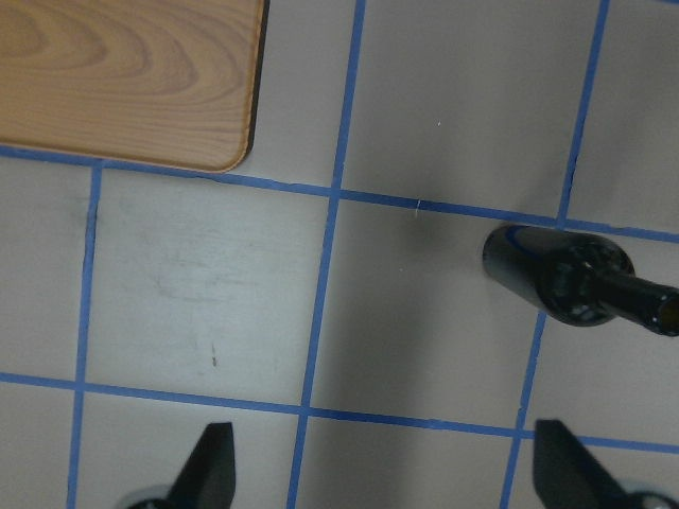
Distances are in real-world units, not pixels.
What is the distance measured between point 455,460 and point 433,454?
27 millimetres

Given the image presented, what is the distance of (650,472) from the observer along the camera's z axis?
1.847 feet

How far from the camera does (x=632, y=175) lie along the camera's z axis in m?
0.52

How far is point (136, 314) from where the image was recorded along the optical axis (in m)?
0.52

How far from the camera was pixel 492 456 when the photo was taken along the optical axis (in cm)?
55.2

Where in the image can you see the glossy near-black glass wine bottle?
(568, 280)

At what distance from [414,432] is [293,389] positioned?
14.3 cm

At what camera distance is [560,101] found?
0.50 metres

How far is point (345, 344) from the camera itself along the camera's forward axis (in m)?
0.53

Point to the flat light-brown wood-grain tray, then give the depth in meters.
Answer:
(126, 74), 0.481 meters

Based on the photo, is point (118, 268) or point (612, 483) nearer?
point (612, 483)

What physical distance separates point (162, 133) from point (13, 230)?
0.18 m

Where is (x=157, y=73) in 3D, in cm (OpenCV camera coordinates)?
(-18.3, -17.7, 48.2)

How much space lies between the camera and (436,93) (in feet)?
1.63

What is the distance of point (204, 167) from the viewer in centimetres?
49.5

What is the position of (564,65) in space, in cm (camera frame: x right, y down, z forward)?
(22.4, -19.2, 49.8)

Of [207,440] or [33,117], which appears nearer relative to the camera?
[207,440]

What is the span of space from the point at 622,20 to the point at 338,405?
0.50 meters

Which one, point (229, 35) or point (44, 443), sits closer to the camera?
point (229, 35)
